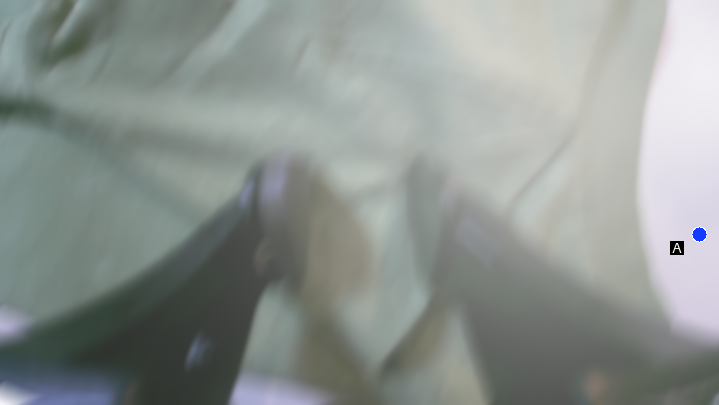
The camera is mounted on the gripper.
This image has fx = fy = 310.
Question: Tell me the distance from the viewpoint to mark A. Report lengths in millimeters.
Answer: Approximately 107 mm

